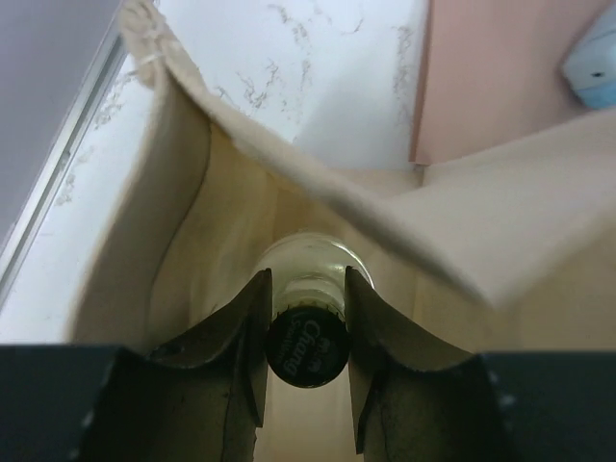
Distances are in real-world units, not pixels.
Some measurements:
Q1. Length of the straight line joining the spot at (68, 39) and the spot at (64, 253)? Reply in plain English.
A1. approx 17.6 centimetres

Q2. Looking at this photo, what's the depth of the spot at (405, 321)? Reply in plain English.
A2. Close to 9.2 centimetres.

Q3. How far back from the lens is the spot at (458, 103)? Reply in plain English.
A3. About 29.5 centimetres.

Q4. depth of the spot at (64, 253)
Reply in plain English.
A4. About 31.8 centimetres.

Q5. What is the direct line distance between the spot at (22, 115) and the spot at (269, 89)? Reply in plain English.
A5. It comes to 20.0 centimetres.

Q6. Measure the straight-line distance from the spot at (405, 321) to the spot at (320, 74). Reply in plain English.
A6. Roughly 26.7 centimetres in a straight line.

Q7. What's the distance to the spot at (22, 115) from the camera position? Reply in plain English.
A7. It's 30.1 centimetres away.

